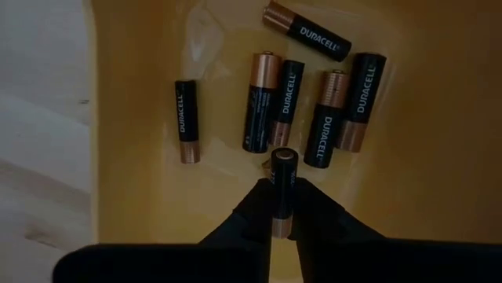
Q1. For someone standing across from the camera and looking straight back at it, is the dark-and-gold battery at (185, 86) to the right or left of the black-and-copper battery at (263, 83)? Answer in JSON.
A1. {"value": "right"}

Q2. In a frame centered on the dark battery at (292, 73) with image x pointing right, is the x coordinate of the dark-and-gold battery at (185, 86) negative or positive? Answer in JSON.
A2. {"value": "negative"}

